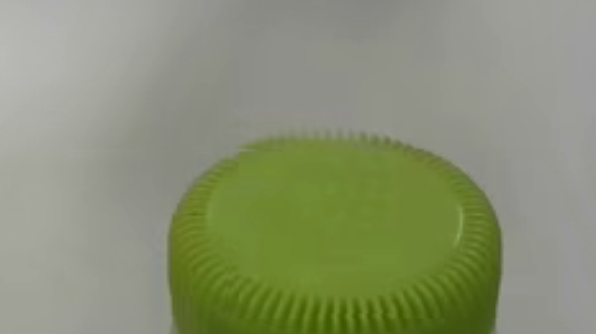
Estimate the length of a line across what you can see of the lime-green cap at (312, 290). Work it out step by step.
Actual size ≈ 2.9 cm
Opposite edges: (170, 290), (499, 290)
Size in pixels = 499 - 170 = 329 px
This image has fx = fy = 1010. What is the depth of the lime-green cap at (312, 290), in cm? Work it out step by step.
Depth = focal length · actual size / size in pixels = 1010 · 2.9 / 329 = 8.9 cm
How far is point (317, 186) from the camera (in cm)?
9.2
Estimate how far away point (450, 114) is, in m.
0.50
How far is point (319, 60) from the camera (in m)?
0.54
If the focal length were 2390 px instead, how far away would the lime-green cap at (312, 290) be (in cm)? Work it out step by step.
Depth = focal length · actual size / size in pixels = 2390 · 2.9 / 329 = 21.1 cm
